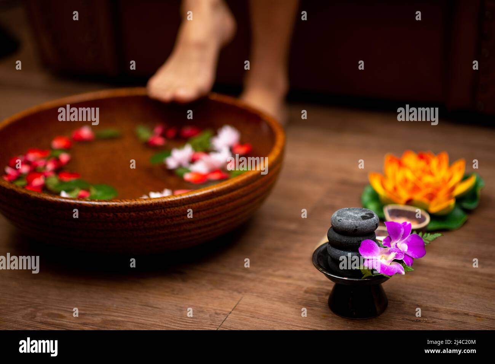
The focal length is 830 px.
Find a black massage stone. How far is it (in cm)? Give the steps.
Position in the image: (347, 240)
Opposite edges: (328, 240), (376, 240)
Apparent size = 376 − 328 = 48 px
Physical size ≈ 5.4 cm
Depth = focal length × physical size ÷ apparent size = 830 × 5.4 ÷ 48 = 93.4 cm
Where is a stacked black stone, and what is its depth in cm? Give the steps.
Position in the image: (349, 238)
Opposite edges: (337, 274), (360, 207)
Apparent size = √((360 − 337)² + (274 − 207)²) = 71 px
Physical size ≈ 8.1 cm
Depth = focal length × physical size ÷ apparent size = 830 × 8.1 ÷ 71 = 94.7 cm
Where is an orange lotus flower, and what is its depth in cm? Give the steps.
Position in the image: (422, 181)
Opposite edges: (369, 179), (473, 183)
Apparent size = √((473 − 369)² + (183 − 179)²) = 104 px
Physical size ≈ 14.9 cm
Depth = focal length × physical size ÷ apparent size = 830 × 14.9 ÷ 104 = 118.9 cm
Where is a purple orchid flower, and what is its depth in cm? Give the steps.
Position in the image: (381, 258)
Opposite edges: (359, 247), (404, 272)
Apparent size = √((404 − 359)² + (272 − 247)²) = 51 px
Physical size ≈ 5.8 cm
Depth = focal length × physical size ÷ apparent size = 830 × 5.8 ÷ 51 = 94.4 cm
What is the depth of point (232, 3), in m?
1.706
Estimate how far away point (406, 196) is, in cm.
118.9
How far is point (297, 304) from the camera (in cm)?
103.9
